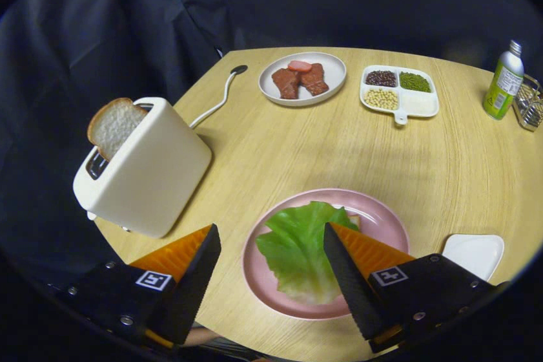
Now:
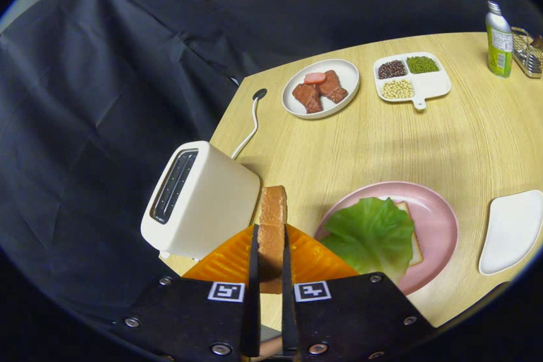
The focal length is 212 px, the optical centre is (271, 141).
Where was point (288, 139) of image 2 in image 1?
[253, 120]
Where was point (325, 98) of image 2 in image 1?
[303, 88]
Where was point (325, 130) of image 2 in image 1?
[294, 121]
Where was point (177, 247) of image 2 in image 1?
[102, 209]
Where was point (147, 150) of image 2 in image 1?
hidden
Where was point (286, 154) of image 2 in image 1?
[245, 136]
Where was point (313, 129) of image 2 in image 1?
[282, 116]
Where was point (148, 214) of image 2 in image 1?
[84, 167]
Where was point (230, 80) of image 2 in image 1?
[215, 50]
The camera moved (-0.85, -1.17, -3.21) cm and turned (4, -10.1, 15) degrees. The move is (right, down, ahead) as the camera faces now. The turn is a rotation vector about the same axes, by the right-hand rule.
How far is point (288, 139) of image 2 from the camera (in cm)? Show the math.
In image 1: (253, 120)
Lens distortion: small
Without the rotation = (253, 120) rotated by (-4, 10.1, -15) degrees = (287, 135)
Shift in y = 135 - 139 = -4 px, too small to triangulate
Depth ~ 48.4 cm
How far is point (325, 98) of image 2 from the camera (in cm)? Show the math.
In image 1: (303, 88)
Lens distortion: too large to triangulate
Depth ~ 48.4 cm
